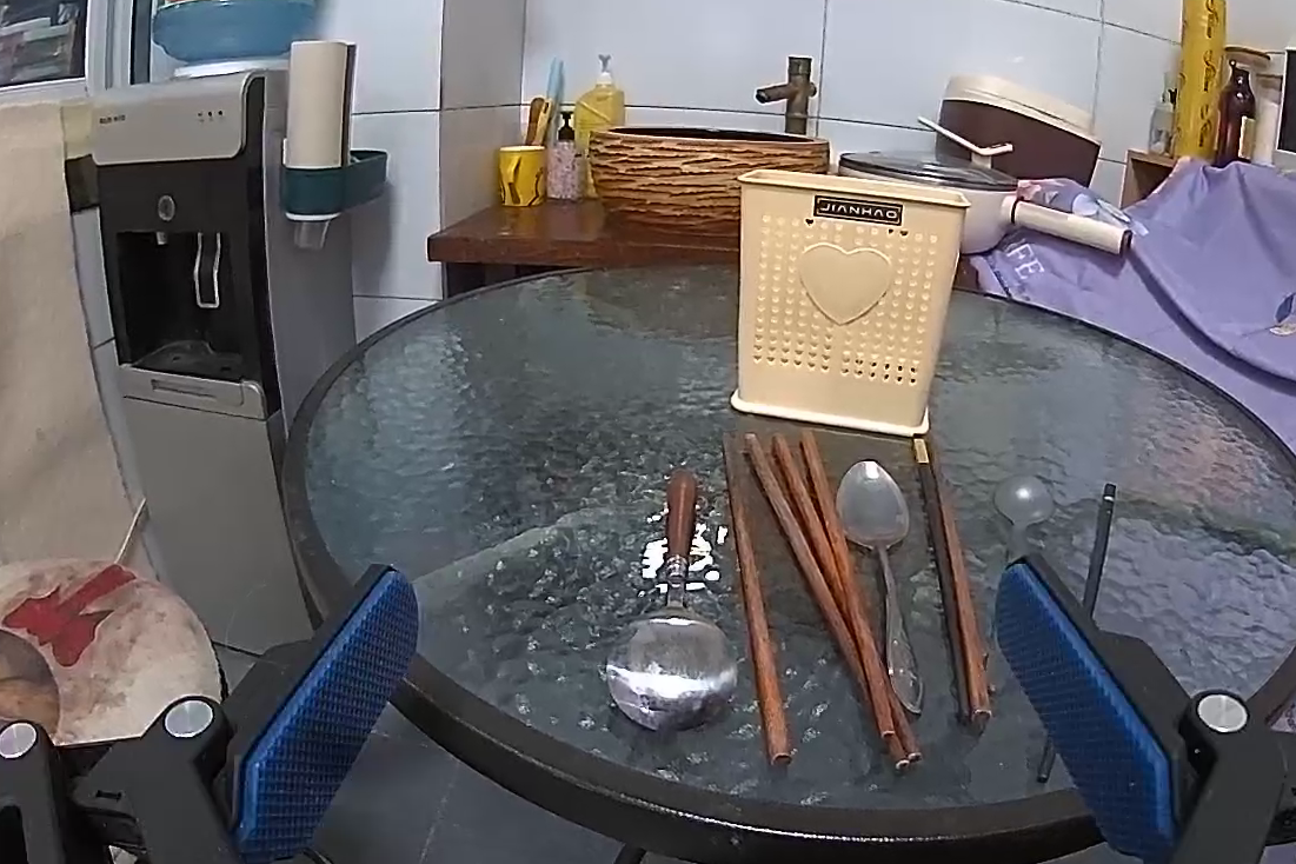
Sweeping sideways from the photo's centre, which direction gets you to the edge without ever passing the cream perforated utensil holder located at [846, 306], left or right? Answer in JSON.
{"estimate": "left"}

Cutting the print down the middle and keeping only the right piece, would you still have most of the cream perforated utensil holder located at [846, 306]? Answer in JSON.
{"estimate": "yes"}

